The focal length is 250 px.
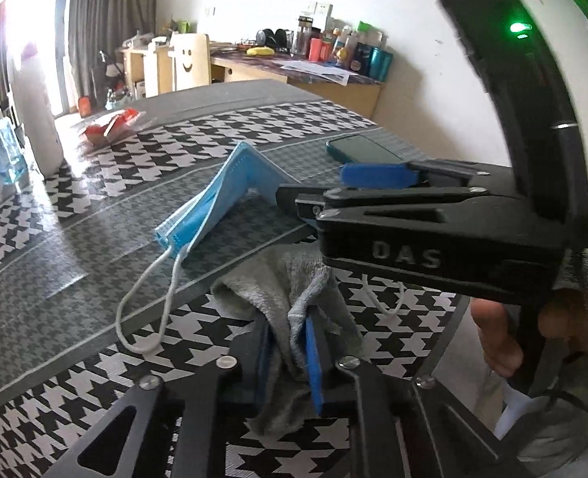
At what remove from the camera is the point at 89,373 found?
0.271ft

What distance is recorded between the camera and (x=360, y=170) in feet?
0.524

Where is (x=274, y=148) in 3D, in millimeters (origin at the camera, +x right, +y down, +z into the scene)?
(-20, -95, 253)

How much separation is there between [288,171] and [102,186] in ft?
0.562

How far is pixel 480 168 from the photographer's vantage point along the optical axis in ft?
0.355

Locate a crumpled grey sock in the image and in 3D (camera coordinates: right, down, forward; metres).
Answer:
(284,287), at (-0.004, 0.023, 0.121)

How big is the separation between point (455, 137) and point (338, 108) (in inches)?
27.16

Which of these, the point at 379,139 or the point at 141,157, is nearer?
the point at 141,157

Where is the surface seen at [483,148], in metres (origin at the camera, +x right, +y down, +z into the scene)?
(0.717, -0.351, 0.714)

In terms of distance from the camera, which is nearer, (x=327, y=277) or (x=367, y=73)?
(x=327, y=277)

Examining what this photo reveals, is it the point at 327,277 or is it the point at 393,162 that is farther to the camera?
the point at 393,162

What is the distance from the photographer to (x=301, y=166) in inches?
9.24

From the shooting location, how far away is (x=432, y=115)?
2.657 feet

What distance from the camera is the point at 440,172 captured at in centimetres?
11.7

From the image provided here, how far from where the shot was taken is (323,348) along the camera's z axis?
8.4cm

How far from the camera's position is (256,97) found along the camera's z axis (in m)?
0.372

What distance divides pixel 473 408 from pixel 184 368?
0.571 feet

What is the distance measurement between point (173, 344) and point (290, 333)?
0.059 metres
